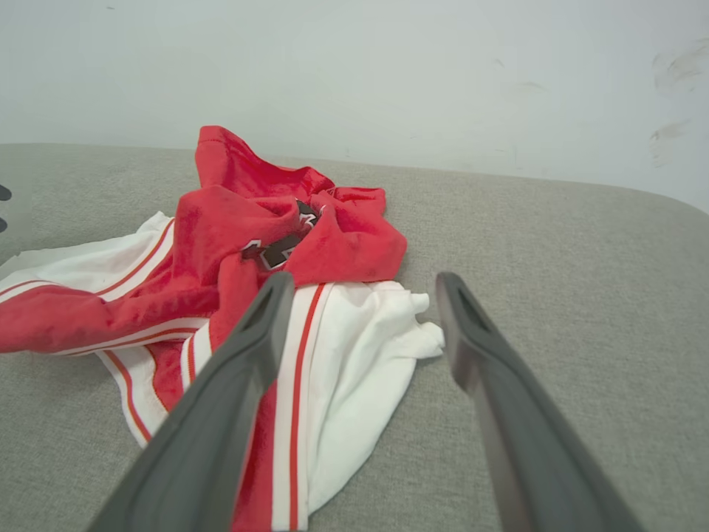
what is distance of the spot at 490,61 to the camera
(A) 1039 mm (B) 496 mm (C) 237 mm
B
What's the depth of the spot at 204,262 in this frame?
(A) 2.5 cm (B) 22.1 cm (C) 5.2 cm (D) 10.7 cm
B
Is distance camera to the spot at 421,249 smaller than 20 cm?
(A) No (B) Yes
A
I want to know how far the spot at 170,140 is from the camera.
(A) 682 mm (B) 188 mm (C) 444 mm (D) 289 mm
A
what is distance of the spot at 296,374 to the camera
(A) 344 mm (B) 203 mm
B
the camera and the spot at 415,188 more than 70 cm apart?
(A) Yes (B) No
B
